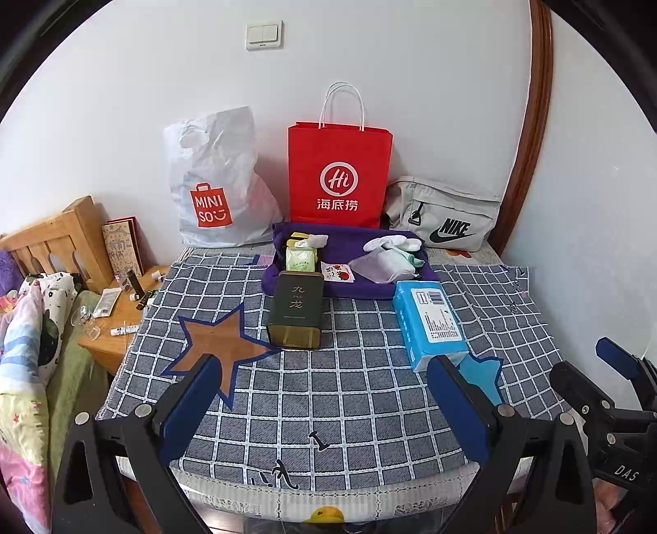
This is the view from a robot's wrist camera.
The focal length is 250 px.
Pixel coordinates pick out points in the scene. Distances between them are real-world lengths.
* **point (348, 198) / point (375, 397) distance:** 43.1 cm
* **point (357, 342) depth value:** 40.5 cm
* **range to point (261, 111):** 50.4 cm
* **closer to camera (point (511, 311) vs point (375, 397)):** point (375, 397)
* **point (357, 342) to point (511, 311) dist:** 39.0 cm
